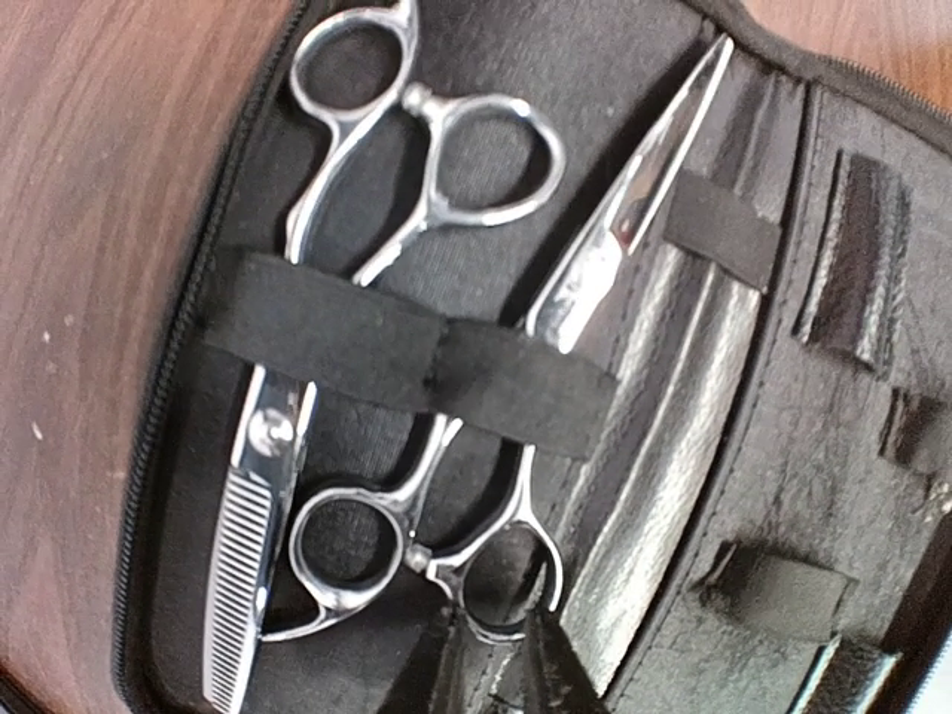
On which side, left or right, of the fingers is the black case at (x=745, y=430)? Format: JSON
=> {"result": "right"}
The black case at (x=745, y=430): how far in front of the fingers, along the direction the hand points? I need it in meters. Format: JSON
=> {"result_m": 0.026}
